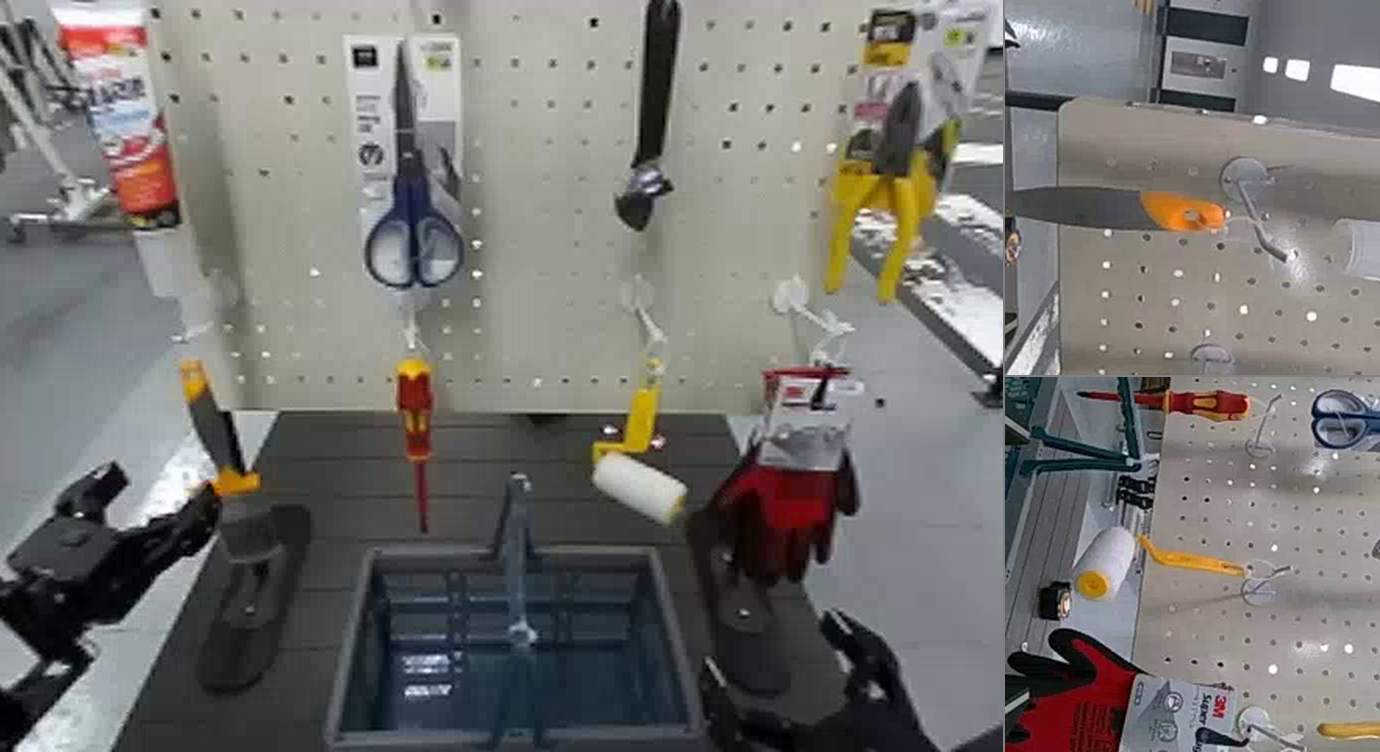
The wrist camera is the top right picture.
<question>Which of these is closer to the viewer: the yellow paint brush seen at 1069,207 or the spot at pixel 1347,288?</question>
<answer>the yellow paint brush seen at 1069,207</answer>
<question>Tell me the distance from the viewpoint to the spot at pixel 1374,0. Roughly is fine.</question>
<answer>2601 millimeters</answer>
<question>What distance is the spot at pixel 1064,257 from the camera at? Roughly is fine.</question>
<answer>296 millimeters</answer>
